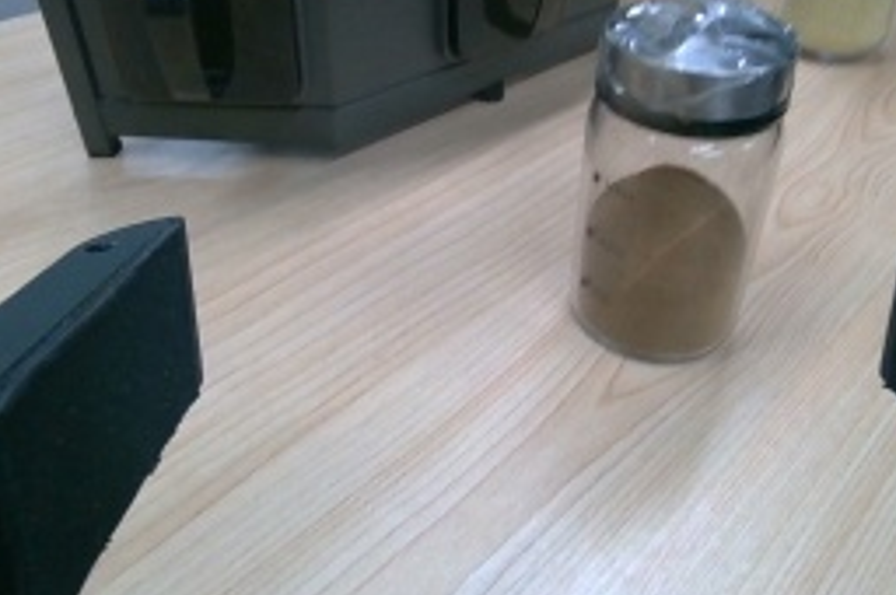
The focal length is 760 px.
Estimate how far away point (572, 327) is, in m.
0.29
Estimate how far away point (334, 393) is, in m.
0.26
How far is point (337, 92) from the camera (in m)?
0.37
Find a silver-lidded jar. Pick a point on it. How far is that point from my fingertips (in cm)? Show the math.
Where the fingertips would meet: pixel (528, 244), depth ≈ 11.2 cm
Silver-lidded jar: pixel (698, 50), depth ≈ 22.9 cm
Forward = object depth − fingertip depth = 22.9 − 11.2 = 11.7 cm
Right of the fingertips ≈ 6.2 cm
Down from the fingertips ≈ -5.1 cm
Straight-line distance = √(forward² + right² + down²) = √(11.7² + 6.2² + (-5.1)²) = 14.2 cm
